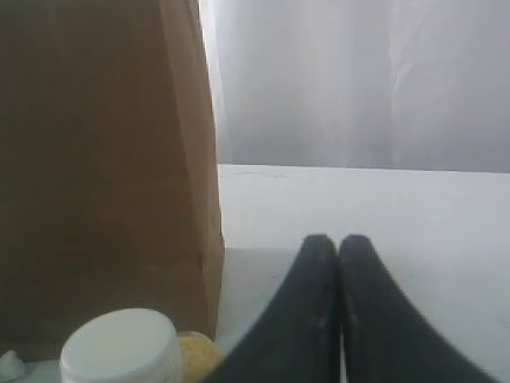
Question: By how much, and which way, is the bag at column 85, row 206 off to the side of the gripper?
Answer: Estimate: 6.2 inches left.

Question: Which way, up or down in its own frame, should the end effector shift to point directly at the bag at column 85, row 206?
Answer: Shift down.

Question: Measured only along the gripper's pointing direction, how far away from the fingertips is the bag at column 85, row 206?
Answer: Around 9.6 inches to go.

